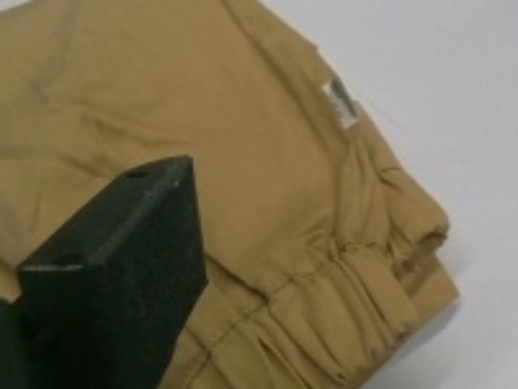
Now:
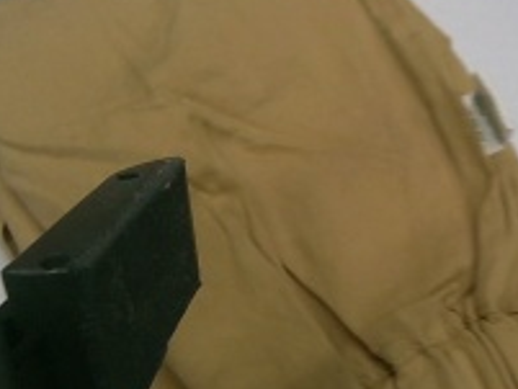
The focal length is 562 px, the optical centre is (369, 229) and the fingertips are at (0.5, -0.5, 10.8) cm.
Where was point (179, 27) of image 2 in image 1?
[72, 50]
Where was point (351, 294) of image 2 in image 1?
[231, 246]
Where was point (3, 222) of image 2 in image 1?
out of view
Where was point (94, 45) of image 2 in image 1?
out of view
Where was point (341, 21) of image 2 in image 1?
[219, 40]
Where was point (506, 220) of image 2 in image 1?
[362, 175]
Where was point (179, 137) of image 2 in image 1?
[73, 133]
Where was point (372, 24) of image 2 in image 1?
[246, 39]
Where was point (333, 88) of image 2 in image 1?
[215, 92]
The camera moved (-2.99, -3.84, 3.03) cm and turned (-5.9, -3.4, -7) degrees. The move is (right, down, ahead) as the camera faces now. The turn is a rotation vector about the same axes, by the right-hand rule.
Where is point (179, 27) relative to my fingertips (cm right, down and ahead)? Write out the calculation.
In image 1: (72, 50)
Lens distortion: small
Corrected for the turn = (72, 50) rotated by (5.9, 3.4, 7) degrees = (130, -44)
Shift in y = -44 − 27 = -71 px
Pixels from centre = -44 − 229 = -273 px
Depth = (focal length × move down − pixels from centre × move ahead) ÷ shift = (562 × (-3.84) − (-273) × 3.03) ÷ (-71) = (-2158.08 − (-827.19)) ÷ (-71) = -1330.89 ÷ (-71) = 18.7 cm
Right of the camera = (x − centre x) × depth ÷ focal length = (179 − 369) × 18.7 ÷ 562 = -6.3 cm
Down from the camera = (y − centre y) × depth ÷ focal length = (27 − 229) × 18.7 ÷ 562 = -6.7 cm
From the fingertips = (right, down, depth) − fingertips = (-6.3, -6.7, 18.7) − (0.5, -0.5, 10.8) = (-6.8, -6.2, 7.9) cm
Between the fingers? no
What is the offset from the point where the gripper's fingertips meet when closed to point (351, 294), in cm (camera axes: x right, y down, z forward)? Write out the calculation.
In image 1: (231, 246)
Lens distortion: small
Corrected for the turn = (231, 246) rotated by (5.9, 3.4, 7) degrees = (268, 174)
Shift in y = 174 − 294 = -120 px
Pixels from centre = 174 − 229 = -55 px
Depth = (focal length × move down − pixels from centre × move ahead) ÷ shift = (562 × (-3.84) − (-55) × 3.03) ÷ (-120) = (-2158.08 − (-166.65)) ÷ (-120) = -1991.43 ÷ (-120) = 16.6 cm
Right of the camera = (x − centre x) × depth ÷ focal length = (351 − 369) × 16.6 ÷ 562 = -0.5 cm
Down from the camera = (y − centre y) × depth ÷ focal length = (294 − 229) × 16.6 ÷ 562 = 1.9 cm
From the fingertips = (right, down, depth) − fingertips = (-0.5, 1.9, 16.6) − (0.5, -0.5, 10.8) = (-1.0, 2.4, 5.8) cm
Between the fingers? no
